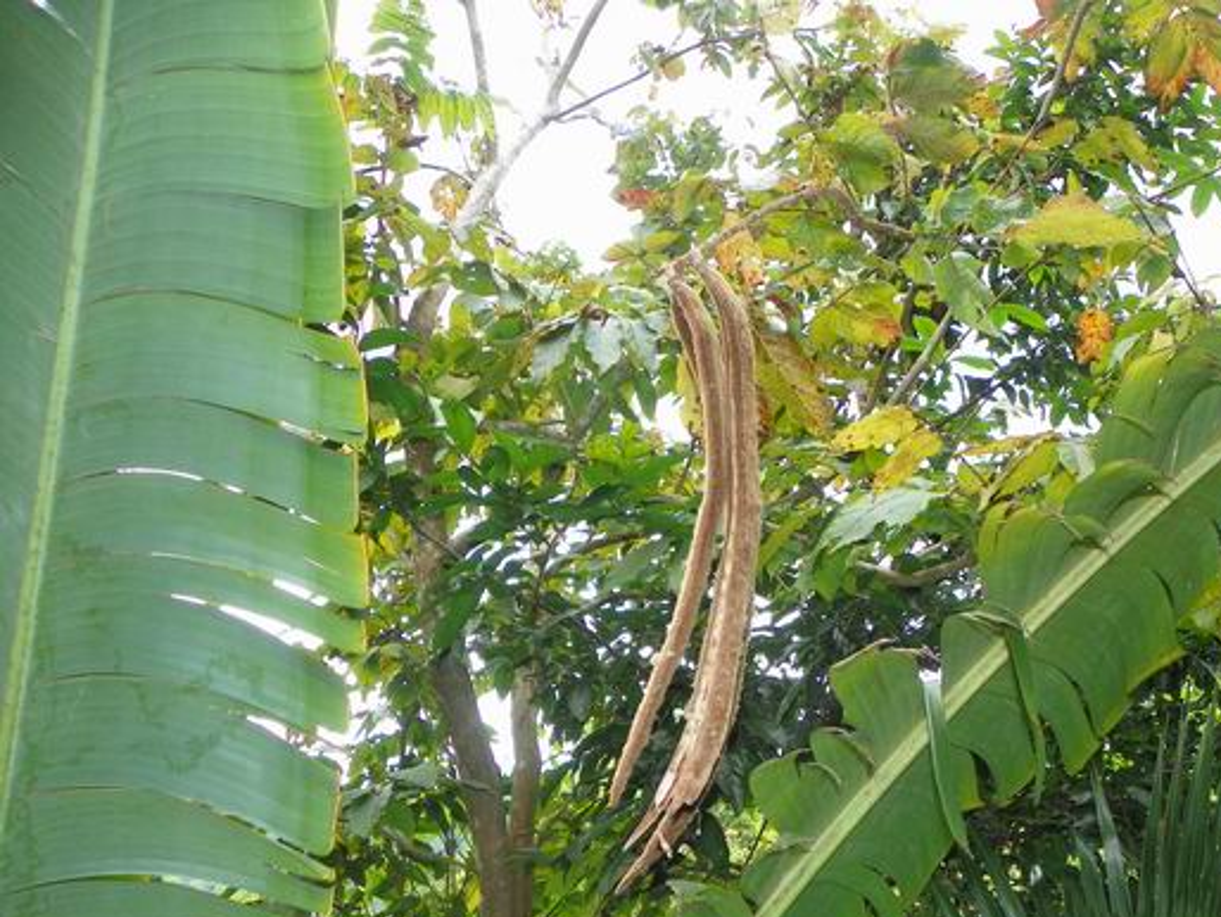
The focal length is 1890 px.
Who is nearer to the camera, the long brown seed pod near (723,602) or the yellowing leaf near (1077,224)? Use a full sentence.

In this photo, of the long brown seed pod near (723,602) and the yellowing leaf near (1077,224), the one closer to the camera is the long brown seed pod.

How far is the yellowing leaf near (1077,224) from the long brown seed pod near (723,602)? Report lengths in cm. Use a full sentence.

The distance from the yellowing leaf near (1077,224) to the long brown seed pod near (723,602) is 76 centimeters.

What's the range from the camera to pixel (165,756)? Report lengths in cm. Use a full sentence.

In this image, the depth of pixel (165,756) is roughly 203 centimeters.

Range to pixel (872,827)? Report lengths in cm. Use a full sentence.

In this image, the depth of pixel (872,827) is roughly 233 centimeters.

